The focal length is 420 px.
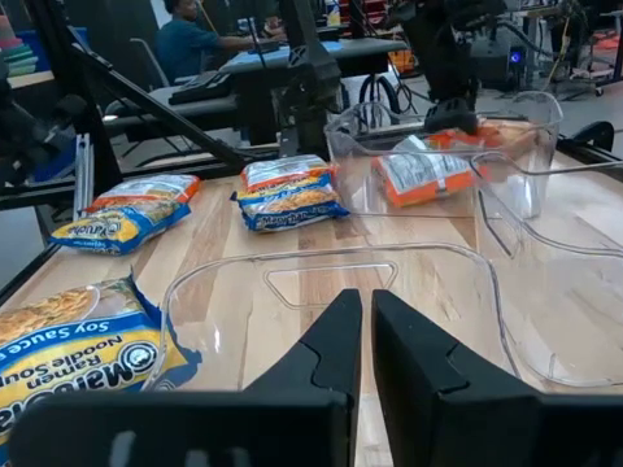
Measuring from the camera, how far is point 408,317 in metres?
0.086

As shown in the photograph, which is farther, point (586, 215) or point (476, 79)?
point (476, 79)

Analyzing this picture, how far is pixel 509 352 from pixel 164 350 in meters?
0.245

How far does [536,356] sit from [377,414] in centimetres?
12.5

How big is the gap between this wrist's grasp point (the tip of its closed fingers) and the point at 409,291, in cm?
28.6

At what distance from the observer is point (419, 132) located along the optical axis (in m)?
0.576

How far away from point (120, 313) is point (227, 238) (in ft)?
0.793

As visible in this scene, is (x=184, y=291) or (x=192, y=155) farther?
(x=192, y=155)

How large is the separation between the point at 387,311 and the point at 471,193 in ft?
1.504

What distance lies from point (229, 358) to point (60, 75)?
24.32 inches

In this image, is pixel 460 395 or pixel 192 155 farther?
pixel 192 155

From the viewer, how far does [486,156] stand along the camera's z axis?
488 mm

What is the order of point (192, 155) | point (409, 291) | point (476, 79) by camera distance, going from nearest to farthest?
point (409, 291) < point (476, 79) < point (192, 155)

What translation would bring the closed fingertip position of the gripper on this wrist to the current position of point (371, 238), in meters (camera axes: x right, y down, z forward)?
(0.055, -0.014, 0.376)

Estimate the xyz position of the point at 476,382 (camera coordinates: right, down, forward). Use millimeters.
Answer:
(24, 22, 60)

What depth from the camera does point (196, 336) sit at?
0.384 metres

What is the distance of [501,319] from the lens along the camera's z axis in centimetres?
32.5

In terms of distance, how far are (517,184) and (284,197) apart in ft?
0.914

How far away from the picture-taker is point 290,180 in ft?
1.791

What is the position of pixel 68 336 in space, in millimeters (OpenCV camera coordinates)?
(-170, 72, 298)

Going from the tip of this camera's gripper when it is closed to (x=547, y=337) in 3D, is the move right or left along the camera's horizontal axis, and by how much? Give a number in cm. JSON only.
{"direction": "right", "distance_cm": 16.5}

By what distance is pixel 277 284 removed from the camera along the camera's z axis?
0.435 meters

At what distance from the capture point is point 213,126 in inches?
41.95

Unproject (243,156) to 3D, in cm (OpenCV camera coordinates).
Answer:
(-12.5, -14.3, 78.5)

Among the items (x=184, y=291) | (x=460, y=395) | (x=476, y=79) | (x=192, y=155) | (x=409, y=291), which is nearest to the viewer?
(x=460, y=395)

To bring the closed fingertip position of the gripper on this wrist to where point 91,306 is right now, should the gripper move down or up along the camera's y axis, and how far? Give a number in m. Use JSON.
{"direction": "down", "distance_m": 0.037}

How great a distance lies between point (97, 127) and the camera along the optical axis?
0.759 m
